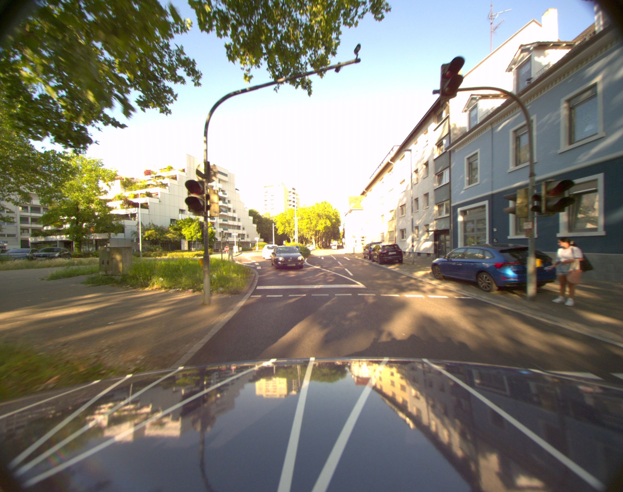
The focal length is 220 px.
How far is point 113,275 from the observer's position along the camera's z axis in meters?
8.26

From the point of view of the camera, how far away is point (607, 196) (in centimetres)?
723

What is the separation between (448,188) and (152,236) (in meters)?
47.6

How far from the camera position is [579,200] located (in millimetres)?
8720

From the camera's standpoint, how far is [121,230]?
39.8 meters

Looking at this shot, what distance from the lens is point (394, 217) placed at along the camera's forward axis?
28.4 metres

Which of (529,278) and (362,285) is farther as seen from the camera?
(362,285)

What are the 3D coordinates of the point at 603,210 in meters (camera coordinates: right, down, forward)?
(9.75, -1.29, 7.35)

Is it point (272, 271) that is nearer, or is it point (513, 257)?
point (513, 257)

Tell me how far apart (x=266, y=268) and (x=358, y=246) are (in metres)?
50.4

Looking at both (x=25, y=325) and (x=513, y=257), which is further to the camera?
(x=513, y=257)

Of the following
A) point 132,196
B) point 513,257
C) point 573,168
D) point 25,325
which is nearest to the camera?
point 25,325

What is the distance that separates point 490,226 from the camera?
39.7 ft

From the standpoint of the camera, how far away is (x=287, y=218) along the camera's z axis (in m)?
70.0

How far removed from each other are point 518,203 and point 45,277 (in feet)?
65.9

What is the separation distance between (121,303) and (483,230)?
17.1 m

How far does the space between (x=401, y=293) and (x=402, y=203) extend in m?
20.0

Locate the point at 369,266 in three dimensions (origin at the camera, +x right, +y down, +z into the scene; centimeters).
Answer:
(445, 141, 1727)

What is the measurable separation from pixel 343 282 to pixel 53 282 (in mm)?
12488

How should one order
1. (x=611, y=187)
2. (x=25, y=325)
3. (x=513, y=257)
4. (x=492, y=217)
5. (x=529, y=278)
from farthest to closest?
(x=492, y=217) > (x=611, y=187) > (x=513, y=257) > (x=529, y=278) > (x=25, y=325)

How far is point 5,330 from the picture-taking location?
4.30 metres

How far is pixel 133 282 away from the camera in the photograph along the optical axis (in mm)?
8056

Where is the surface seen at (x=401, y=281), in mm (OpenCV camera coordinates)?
(4143, 1561, 10210)
